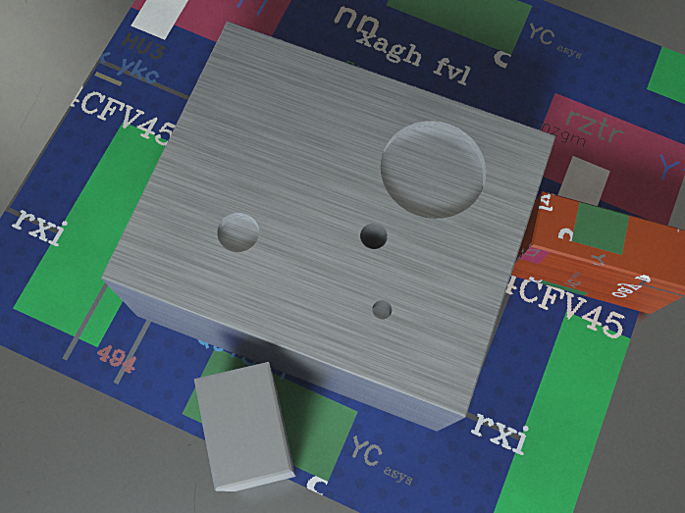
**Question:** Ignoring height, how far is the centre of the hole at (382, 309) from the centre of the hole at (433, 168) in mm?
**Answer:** 53

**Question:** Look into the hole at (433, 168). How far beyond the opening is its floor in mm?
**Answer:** 5

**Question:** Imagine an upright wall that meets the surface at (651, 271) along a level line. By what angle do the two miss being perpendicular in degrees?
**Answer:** 1

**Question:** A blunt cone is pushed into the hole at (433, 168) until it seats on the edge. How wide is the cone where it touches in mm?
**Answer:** 36

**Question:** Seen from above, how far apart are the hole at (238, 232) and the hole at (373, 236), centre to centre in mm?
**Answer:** 45

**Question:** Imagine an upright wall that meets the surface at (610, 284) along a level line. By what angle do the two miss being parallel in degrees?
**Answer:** 0

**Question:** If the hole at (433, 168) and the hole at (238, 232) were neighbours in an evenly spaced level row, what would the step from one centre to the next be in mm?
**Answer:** 70

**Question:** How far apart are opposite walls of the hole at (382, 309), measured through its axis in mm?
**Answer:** 6

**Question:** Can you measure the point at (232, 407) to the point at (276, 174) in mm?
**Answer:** 80

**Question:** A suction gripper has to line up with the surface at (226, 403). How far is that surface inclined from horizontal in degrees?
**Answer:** 0

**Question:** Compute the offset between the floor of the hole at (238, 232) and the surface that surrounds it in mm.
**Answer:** 5

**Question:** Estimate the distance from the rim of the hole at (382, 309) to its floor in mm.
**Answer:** 6

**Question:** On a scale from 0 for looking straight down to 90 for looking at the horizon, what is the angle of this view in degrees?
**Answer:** 18

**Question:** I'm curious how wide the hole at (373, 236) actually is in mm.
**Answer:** 9

